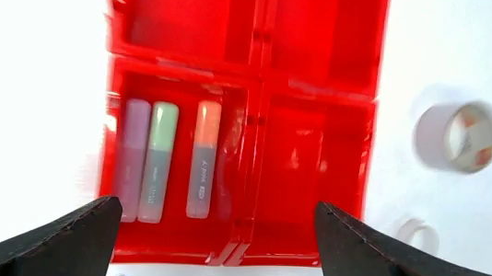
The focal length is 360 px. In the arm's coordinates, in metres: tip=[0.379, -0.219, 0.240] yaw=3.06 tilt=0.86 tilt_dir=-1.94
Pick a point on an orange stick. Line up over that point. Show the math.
Orange stick: pixel (203, 159)
Spot straight below the gripper: (156, 170)
Error right in the picture: about 0.046 m
Error up in the picture: about 0.011 m
Picture right, in the arm's axes = (cos(yaw), sin(yaw)) = (cos(3.06), sin(3.06)) = (-0.997, 0.082)
Picture up, in the arm's axes = (-sin(yaw), cos(yaw)) = (-0.082, -0.997)
Move = error right * picture right + error up * picture up = 0.046 * (-0.997, 0.082) + 0.011 * (-0.082, -0.997) = (-0.047, -0.007) m
New position = tip + move = (0.379, -0.219) + (-0.047, -0.007) = (0.332, -0.226) m
Length of the move = sqrt((-0.047)^2 + (-0.007)^2) = 0.048 m
Lined up before the move (within 0.02 m)? 0.048 >= 0.02, so no
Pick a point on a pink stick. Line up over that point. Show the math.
Pink stick: pixel (133, 159)
Spot straight below the gripper: (156, 170)
Error right in the picture: about -0.022 m
Error up in the picture: about 0.011 m
Picture right, in the arm's axes = (cos(yaw), sin(yaw)) = (cos(3.06), sin(3.06)) = (-0.997, 0.082)
Picture up, in the arm's axes = (-sin(yaw), cos(yaw)) = (-0.082, -0.997)
Move = error right * picture right + error up * picture up = -0.022 * (-0.997, 0.082) + 0.011 * (-0.082, -0.997) = (0.021, -0.013) m
New position = tip + move = (0.379, -0.219) + (0.021, -0.013) = (0.400, -0.232) m
Length of the move = sqrt(0.021^2 + (-0.013)^2) = 0.025 m
Lined up before the move (within 0.02 m)? 0.025 >= 0.02, so no
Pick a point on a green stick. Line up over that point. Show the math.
Green stick: pixel (158, 159)
Spot straight below the gripper: (156, 170)
Error right in the picture: about 0.002 m
Error up in the picture: about 0.011 m
Picture right, in the arm's axes = (cos(yaw), sin(yaw)) = (cos(3.06), sin(3.06)) = (-0.997, 0.082)
Picture up, in the arm's axes = (-sin(yaw), cos(yaw)) = (-0.082, -0.997)
Move = error right * picture right + error up * picture up = 0.002 * (-0.997, 0.082) + 0.011 * (-0.082, -0.997) = (-0.003, -0.011) m
New position = tip + move = (0.379, -0.219) + (-0.003, -0.011) = (0.376, -0.230) m
Length of the move = sqrt((-0.003)^2 + (-0.011)^2) = 0.011 m
Lined up before the move (within 0.02 m)? 0.011 < 0.02, so yes
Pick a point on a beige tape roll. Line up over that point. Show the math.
Beige tape roll: pixel (458, 137)
Spot straight below the gripper: (156, 170)
Error right in the picture: about 0.385 m
Error up in the picture: about 0.036 m
Picture right, in the arm's axes = (cos(yaw), sin(yaw)) = (cos(3.06), sin(3.06)) = (-0.997, 0.082)
Picture up, in the arm's axes = (-sin(yaw), cos(yaw)) = (-0.082, -0.997)
Move = error right * picture right + error up * picture up = 0.385 * (-0.997, 0.082) + 0.036 * (-0.082, -0.997) = (-0.387, -0.004) m
New position = tip + move = (0.379, -0.219) + (-0.387, -0.004) = (-0.008, -0.223) m
Length of the move = sqrt((-0.387)^2 + (-0.004)^2) = 0.387 m
Lined up before the move (within 0.02 m)? 0.387 >= 0.02, so no
